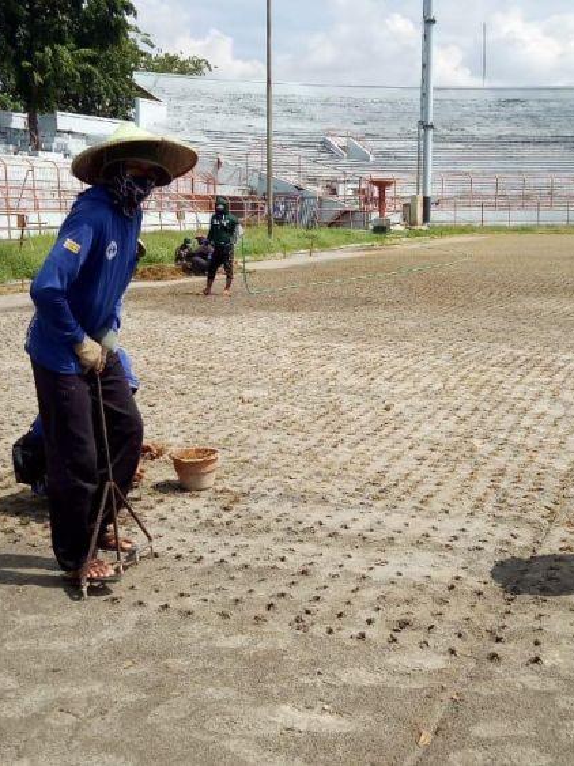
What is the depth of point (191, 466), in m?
5.59
